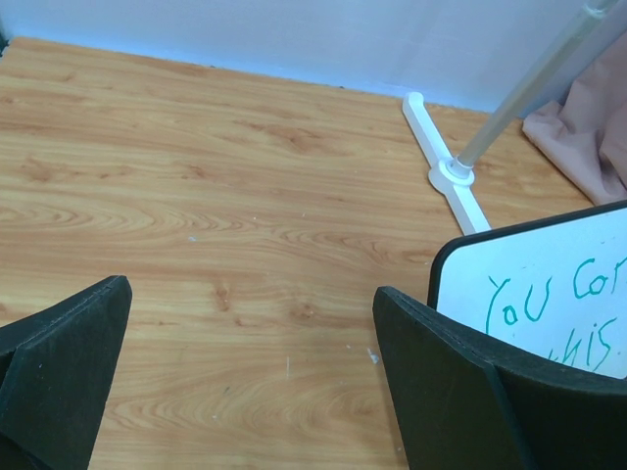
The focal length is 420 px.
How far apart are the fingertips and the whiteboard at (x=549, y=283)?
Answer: 30.1 cm
